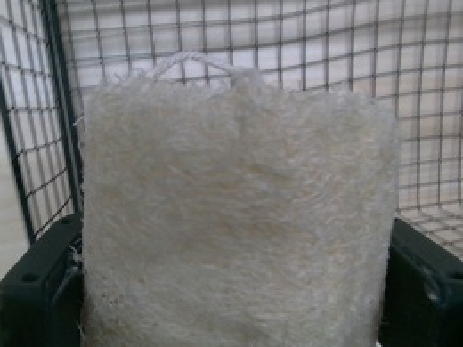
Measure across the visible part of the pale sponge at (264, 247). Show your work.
Physical size ≈ 5.7 cm
Opposite edges: (84, 247), (387, 247)
Size in the image = 387 − 84 = 303 px
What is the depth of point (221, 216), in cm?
6.3
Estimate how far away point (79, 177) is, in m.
0.20
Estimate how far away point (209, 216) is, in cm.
6.4
